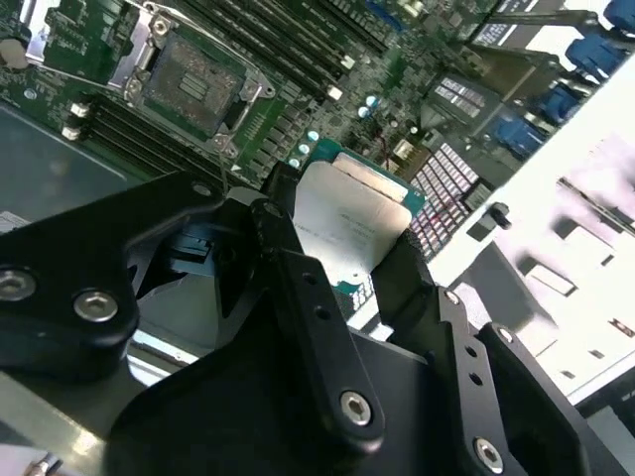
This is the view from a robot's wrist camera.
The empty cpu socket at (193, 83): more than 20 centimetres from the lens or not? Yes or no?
yes
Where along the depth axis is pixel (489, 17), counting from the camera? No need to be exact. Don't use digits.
twenty-six centimetres
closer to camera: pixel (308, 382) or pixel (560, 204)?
pixel (308, 382)
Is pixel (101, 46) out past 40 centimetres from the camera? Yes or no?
no
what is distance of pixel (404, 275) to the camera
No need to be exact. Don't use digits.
fourteen centimetres
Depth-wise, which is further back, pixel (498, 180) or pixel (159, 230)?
pixel (498, 180)
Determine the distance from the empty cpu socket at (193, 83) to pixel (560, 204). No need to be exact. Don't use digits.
thirty-two centimetres
